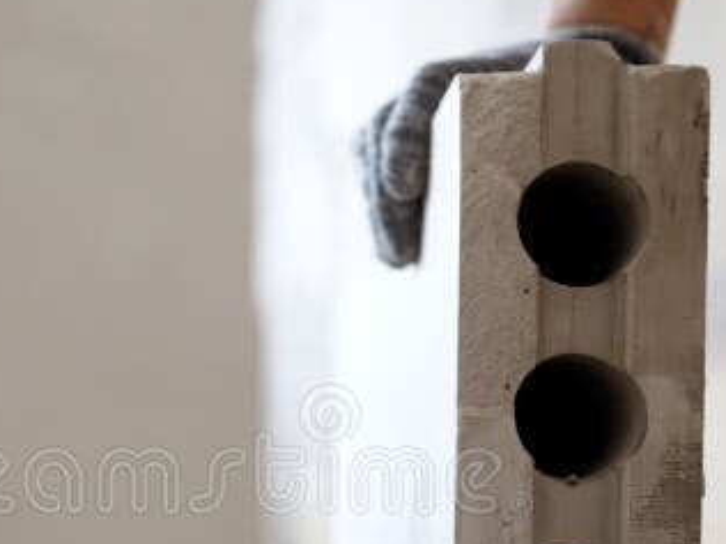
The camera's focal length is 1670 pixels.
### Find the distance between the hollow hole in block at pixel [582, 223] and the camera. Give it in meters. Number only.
0.560

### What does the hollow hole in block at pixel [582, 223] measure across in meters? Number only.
0.042

